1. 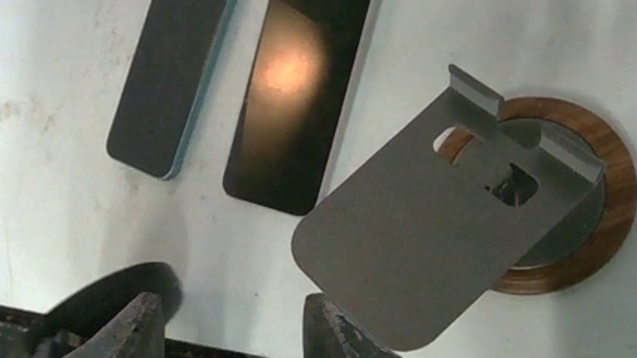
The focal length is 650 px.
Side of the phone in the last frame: left.
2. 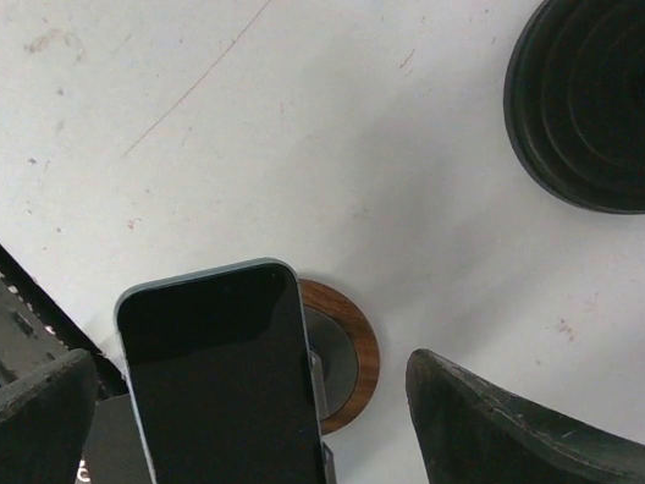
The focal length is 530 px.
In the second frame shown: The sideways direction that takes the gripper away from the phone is right.
